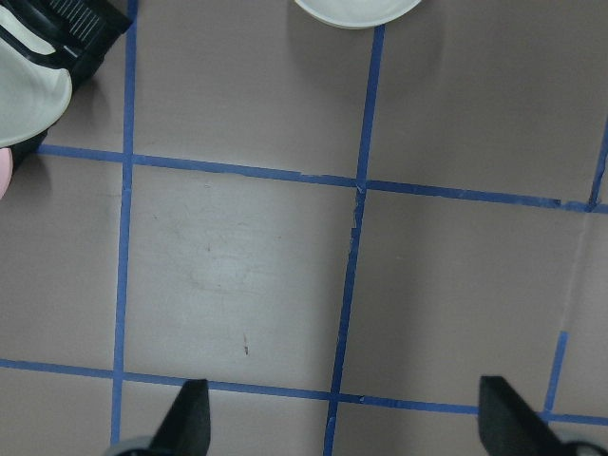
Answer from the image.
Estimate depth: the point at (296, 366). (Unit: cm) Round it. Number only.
49
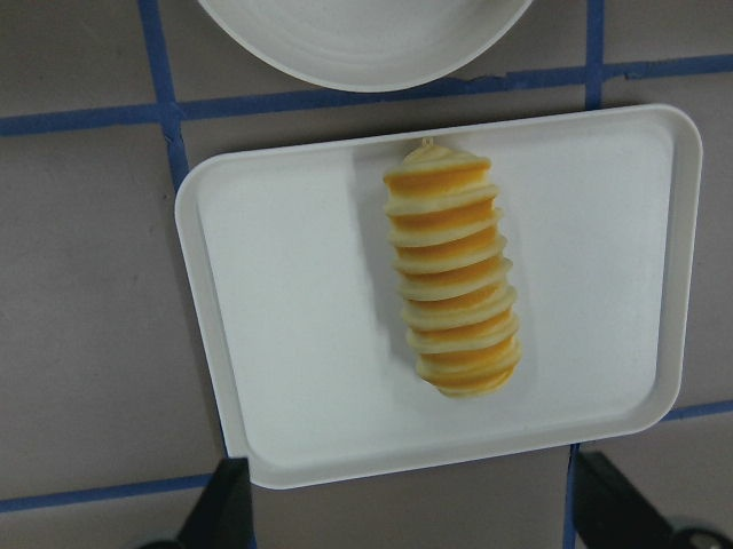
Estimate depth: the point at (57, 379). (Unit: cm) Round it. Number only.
33
